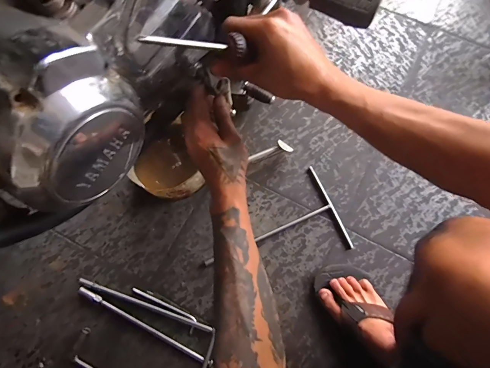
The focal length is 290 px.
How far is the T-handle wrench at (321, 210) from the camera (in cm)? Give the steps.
Opposite edges: (204, 265), (313, 167)
Real size across the view ≈ 31.0 cm
Size in pixels = √((313 − 204)² + (265 − 167)²) = 147 px
Distance from the camera = focal length × real size ÷ size in pixels = 290 × 31.0 ÷ 147 = 61.2 cm
